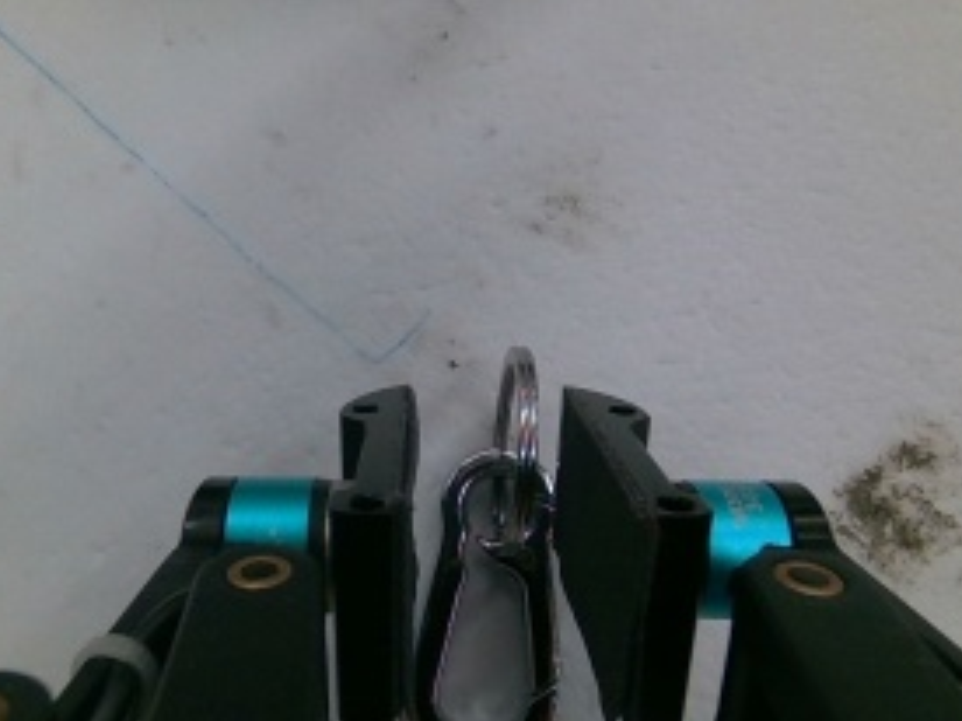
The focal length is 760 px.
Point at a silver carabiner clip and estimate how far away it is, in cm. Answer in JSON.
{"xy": [494, 523], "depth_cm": 10.3}
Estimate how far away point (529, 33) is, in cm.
14.0
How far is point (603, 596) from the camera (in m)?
0.084
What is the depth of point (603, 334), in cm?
12.9
